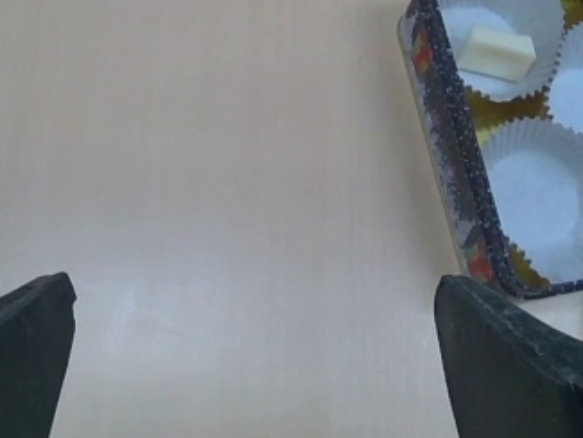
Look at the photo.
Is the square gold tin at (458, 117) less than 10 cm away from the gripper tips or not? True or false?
False.
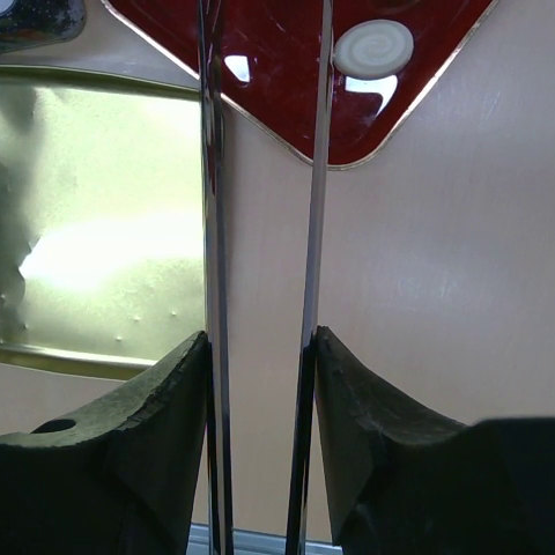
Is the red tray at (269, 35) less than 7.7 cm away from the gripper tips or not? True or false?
False.
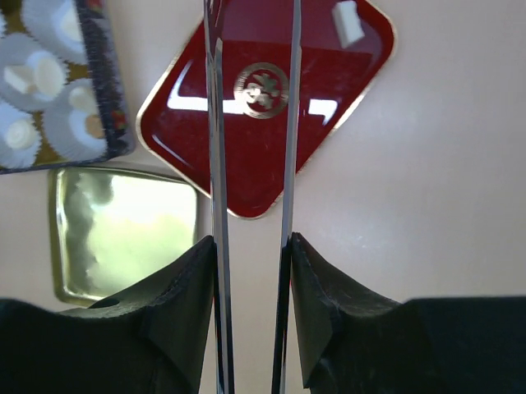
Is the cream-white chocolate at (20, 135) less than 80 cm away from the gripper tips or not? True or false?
True.
